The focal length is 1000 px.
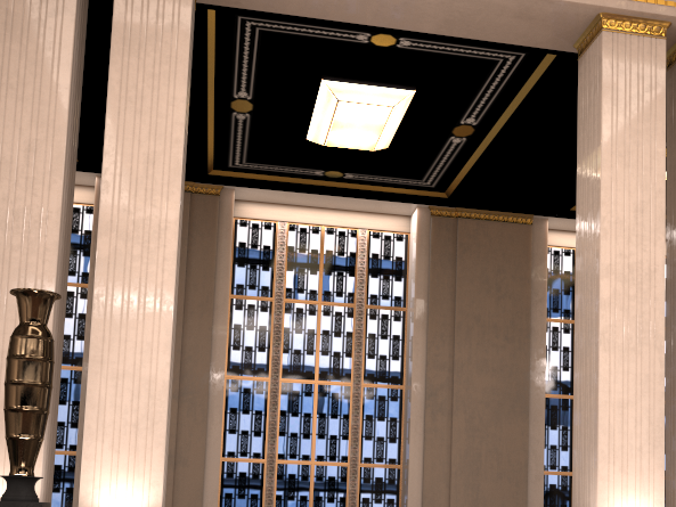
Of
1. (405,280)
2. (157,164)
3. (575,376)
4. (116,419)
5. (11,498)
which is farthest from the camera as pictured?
(405,280)

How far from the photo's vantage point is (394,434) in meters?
16.5

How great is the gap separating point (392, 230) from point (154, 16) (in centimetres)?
815

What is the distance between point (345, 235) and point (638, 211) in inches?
307

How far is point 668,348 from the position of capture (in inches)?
409

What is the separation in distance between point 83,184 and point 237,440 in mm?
4787

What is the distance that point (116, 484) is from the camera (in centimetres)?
878

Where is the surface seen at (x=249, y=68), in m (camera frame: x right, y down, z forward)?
(-1.05, -2.19, 12.70)

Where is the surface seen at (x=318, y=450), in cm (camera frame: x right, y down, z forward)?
(-33, 323, 1632)

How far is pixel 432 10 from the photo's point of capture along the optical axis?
1070 centimetres

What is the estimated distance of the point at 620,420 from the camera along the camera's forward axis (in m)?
9.49

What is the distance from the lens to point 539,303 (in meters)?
16.8

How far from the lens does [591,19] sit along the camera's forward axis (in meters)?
10.6

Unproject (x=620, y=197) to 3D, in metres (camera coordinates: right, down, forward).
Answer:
(2.83, -0.56, 10.06)

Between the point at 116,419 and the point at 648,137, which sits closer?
the point at 116,419

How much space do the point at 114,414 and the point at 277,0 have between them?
4.55m

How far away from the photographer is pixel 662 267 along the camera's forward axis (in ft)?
32.6

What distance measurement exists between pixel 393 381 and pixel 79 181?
5.97m

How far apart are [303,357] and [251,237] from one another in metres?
2.17

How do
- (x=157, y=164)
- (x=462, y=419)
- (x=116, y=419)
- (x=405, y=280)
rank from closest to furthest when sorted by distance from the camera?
(x=116, y=419) → (x=157, y=164) → (x=462, y=419) → (x=405, y=280)

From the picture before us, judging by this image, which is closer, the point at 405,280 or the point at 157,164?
the point at 157,164

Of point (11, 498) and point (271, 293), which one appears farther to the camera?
point (271, 293)

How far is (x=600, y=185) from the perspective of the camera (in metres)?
10.1
